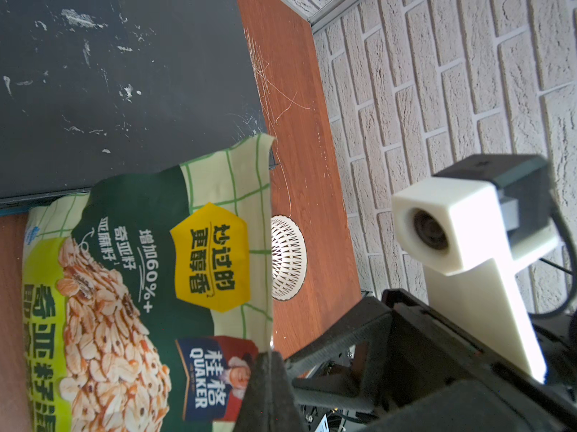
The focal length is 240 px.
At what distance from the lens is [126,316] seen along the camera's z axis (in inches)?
4.42

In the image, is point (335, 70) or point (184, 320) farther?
point (335, 70)

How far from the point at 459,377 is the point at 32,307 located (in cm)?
22.9

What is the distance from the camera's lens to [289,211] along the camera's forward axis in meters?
0.47

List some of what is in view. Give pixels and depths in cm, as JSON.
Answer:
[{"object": "breakfast bowl", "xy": [290, 257], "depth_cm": 38.9}]

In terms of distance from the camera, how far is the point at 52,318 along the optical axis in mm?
124

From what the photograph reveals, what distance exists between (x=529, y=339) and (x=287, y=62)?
0.57 m

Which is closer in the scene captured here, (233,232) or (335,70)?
(233,232)

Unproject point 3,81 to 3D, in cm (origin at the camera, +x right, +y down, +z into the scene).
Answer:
(-19.6, -8.7, 15.4)

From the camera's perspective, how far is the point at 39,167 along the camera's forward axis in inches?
6.38

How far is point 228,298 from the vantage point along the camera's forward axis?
10.0 centimetres

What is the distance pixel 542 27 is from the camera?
1.529 feet

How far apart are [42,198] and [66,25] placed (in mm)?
136

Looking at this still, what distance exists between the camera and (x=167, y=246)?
0.362 feet

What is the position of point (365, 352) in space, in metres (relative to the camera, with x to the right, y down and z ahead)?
(0.047, 0.079, 0.152)

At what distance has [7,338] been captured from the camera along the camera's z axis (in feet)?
0.53

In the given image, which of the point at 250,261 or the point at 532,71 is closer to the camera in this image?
the point at 250,261

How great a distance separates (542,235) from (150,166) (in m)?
0.27
